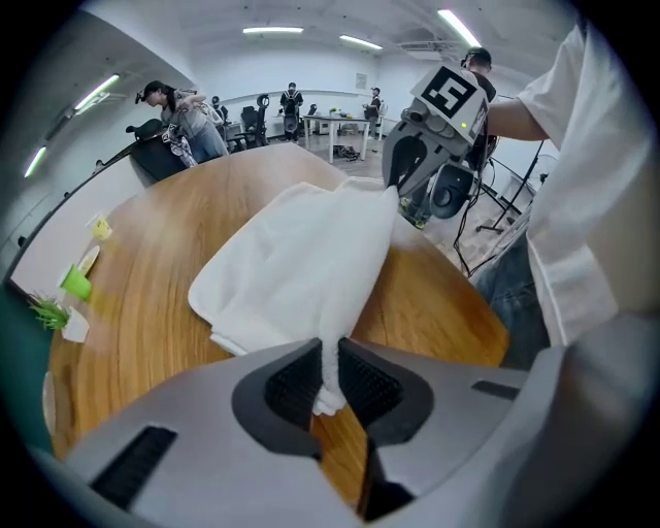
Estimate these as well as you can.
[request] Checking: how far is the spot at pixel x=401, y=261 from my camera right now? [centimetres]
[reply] 21.0 cm
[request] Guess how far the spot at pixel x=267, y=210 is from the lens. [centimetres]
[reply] 25.6 cm
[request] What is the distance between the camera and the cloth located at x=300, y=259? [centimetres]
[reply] 17.5 cm
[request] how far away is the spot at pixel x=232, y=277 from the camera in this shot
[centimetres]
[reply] 17.4 cm
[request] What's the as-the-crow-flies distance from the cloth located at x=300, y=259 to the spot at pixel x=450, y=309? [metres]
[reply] 0.200 m
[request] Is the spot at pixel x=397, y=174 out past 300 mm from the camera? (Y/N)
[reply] N
